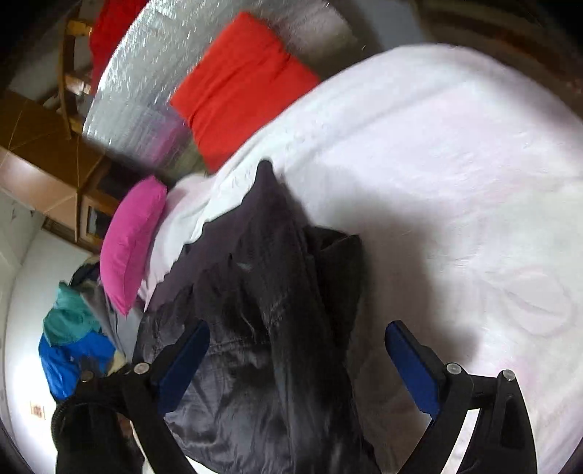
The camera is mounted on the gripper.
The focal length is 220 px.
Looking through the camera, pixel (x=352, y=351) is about 14.3cm away.
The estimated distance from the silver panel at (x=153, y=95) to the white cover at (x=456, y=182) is 85.4cm.
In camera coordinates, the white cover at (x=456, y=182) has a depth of 12.8cm.
